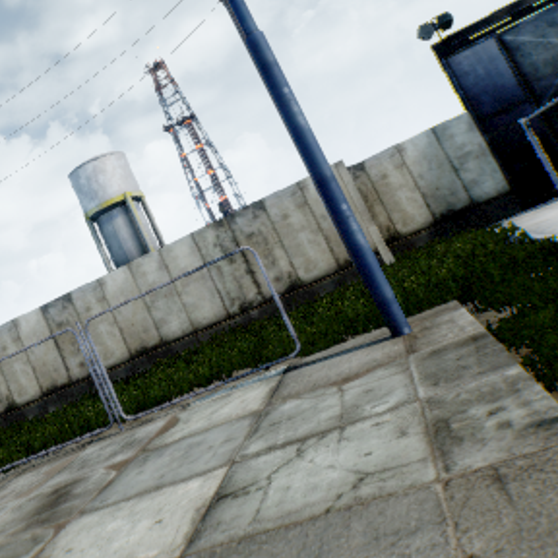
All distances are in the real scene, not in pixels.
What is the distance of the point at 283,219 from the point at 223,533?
1478 cm

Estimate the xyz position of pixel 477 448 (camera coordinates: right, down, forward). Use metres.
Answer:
(1.28, 1.13, 4.80)

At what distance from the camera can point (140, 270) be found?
20.0 m

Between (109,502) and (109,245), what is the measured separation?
110ft

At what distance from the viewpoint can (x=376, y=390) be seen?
289 inches

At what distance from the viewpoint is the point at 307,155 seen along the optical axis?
31.7 ft

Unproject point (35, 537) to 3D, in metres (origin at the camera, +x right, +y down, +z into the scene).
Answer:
(-2.77, 2.91, 6.85)

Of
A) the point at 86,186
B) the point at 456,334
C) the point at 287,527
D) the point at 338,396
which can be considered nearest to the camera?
the point at 287,527

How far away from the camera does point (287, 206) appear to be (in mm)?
19188

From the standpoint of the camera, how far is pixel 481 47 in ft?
69.5

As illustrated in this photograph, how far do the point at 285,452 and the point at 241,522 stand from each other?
4.53ft

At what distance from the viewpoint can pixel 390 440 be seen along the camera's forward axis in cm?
561

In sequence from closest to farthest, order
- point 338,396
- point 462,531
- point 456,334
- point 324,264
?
point 462,531 < point 338,396 < point 456,334 < point 324,264

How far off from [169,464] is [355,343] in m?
4.03

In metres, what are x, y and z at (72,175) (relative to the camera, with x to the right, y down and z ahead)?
(-13.66, -6.82, 38.53)

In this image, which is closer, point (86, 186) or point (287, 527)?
point (287, 527)

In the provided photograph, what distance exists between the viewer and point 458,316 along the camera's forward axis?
31.1ft

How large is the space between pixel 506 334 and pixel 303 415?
235cm

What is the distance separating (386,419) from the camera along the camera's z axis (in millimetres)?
6199

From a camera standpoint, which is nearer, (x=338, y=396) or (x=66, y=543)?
(x=66, y=543)

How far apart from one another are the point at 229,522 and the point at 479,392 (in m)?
2.42

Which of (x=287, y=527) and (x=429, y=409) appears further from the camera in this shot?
(x=429, y=409)

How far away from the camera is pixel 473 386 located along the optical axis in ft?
20.3
